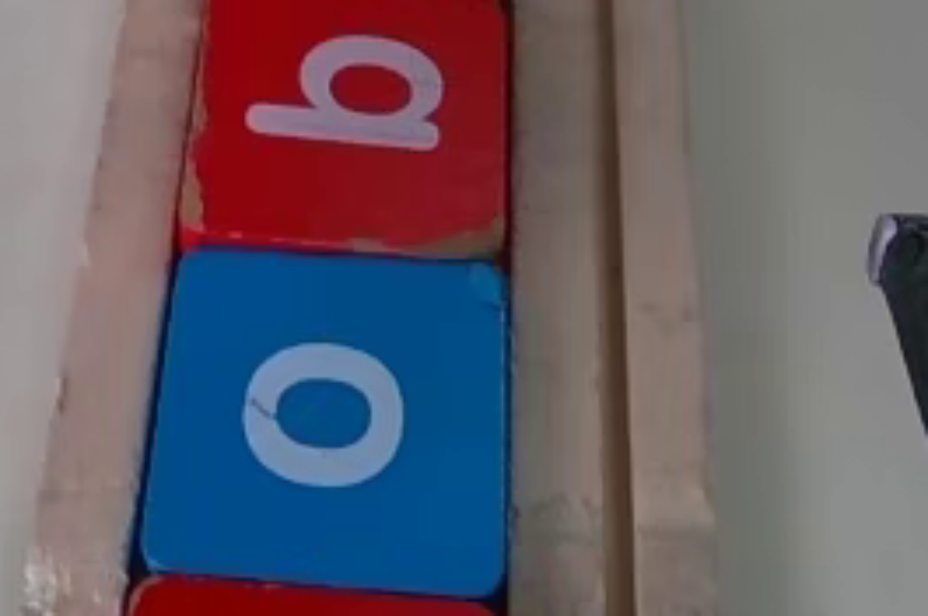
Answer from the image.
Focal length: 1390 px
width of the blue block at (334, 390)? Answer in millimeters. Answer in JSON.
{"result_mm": 30}
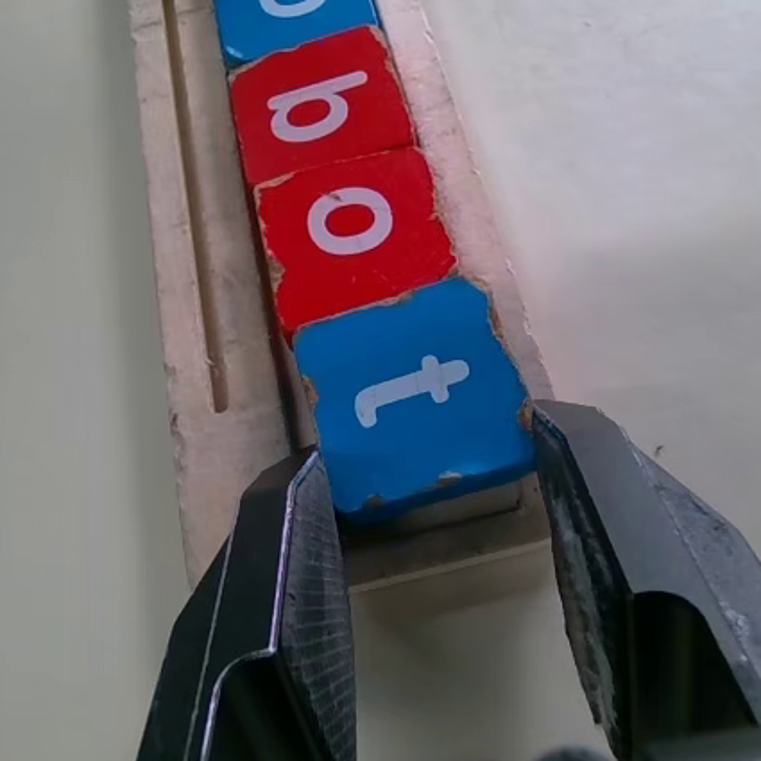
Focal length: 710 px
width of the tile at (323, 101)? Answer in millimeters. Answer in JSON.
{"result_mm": 29}
